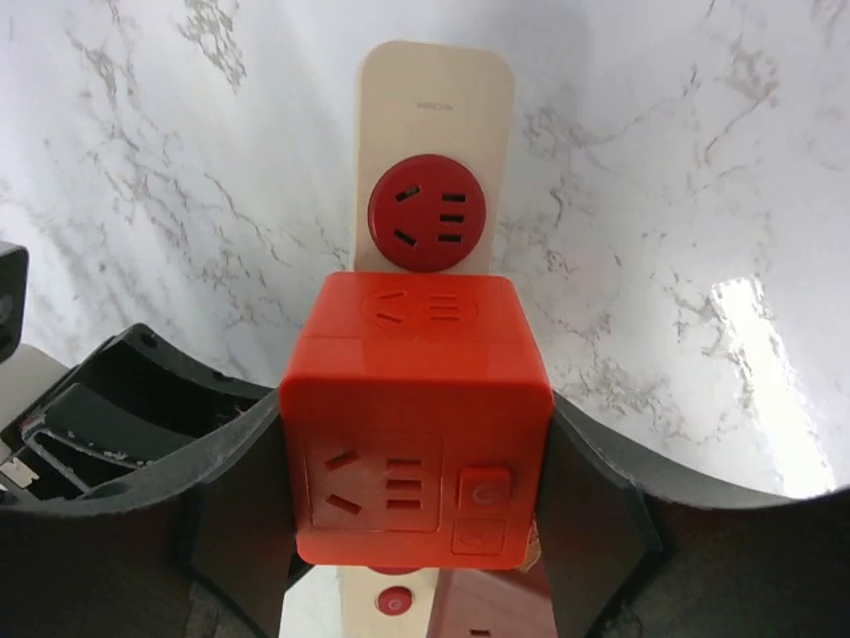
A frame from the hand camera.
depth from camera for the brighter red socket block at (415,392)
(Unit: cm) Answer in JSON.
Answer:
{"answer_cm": 10.8}
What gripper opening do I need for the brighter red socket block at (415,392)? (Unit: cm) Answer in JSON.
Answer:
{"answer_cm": 5.7}
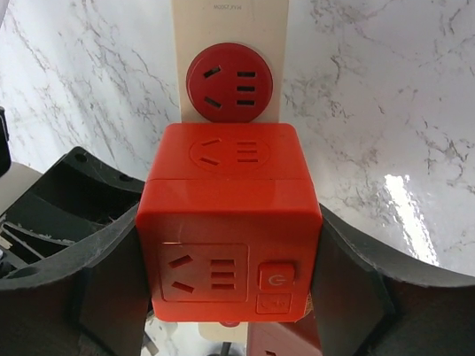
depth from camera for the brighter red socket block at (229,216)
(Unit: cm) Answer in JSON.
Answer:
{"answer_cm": 10.6}
